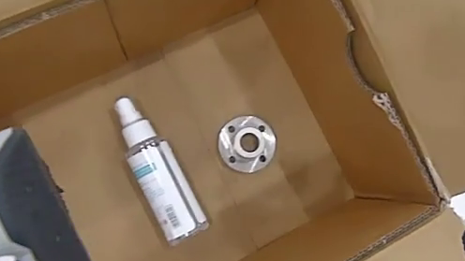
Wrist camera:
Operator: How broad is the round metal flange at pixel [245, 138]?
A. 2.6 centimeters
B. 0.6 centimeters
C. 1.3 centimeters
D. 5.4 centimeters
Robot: D
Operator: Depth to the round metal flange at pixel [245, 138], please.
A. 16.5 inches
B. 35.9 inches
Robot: A
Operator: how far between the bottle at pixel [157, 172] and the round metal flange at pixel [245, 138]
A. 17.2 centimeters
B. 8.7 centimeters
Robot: B
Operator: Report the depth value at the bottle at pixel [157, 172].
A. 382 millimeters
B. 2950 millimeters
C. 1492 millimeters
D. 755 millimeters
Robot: A
